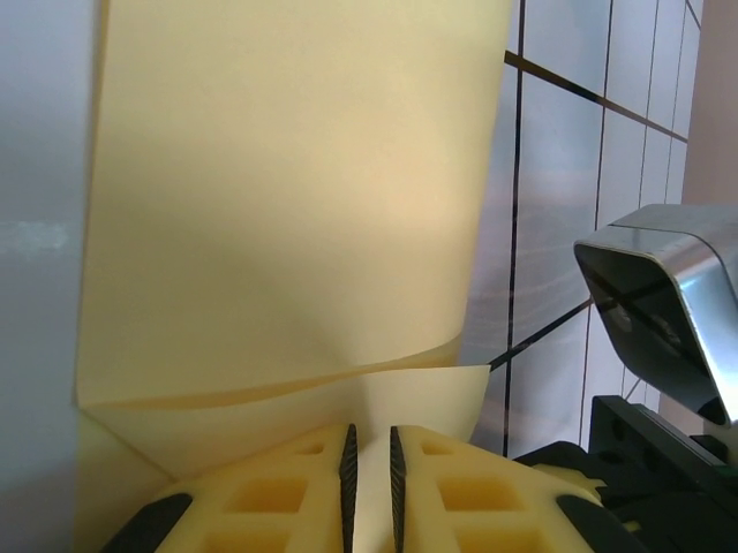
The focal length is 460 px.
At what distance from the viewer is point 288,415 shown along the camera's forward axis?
8.6 cm

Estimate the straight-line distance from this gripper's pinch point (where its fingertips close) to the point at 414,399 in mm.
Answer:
26

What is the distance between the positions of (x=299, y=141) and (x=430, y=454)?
0.196 ft

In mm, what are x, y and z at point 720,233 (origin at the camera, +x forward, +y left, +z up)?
(88, -69, 9)

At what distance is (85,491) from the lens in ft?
0.204

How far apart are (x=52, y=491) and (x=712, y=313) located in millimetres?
117

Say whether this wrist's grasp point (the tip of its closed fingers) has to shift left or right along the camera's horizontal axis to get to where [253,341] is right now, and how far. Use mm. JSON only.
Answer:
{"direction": "left", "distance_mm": 21}

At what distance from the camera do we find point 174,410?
70 mm

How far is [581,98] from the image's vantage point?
0.196m

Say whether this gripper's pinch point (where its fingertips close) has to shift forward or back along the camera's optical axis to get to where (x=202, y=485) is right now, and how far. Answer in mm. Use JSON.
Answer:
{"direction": "back", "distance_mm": 27}

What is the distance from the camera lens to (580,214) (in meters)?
0.211

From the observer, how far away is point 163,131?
65mm

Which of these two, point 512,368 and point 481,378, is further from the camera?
point 512,368

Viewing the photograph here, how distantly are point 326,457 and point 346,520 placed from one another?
0.014m

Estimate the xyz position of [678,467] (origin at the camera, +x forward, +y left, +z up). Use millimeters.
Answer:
(113, -78, -47)

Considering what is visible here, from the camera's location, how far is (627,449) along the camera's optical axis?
0.133 metres

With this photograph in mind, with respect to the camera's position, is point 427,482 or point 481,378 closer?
point 427,482

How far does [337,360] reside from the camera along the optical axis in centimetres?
9.6

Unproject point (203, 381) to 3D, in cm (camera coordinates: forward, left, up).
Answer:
(7.3, 2.6, -1.7)

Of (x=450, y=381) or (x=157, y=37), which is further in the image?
(x=450, y=381)

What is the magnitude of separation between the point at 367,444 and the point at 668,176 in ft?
1.278

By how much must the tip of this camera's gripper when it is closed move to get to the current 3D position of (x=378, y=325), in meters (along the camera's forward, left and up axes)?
(0.012, -0.001, 0.024)

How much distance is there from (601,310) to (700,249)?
42mm

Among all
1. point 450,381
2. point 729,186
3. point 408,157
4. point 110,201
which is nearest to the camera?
point 110,201

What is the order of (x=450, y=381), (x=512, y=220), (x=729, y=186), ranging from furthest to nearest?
(x=729, y=186) → (x=512, y=220) → (x=450, y=381)

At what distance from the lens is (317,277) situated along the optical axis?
3.55 inches

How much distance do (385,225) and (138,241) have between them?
2.14 inches
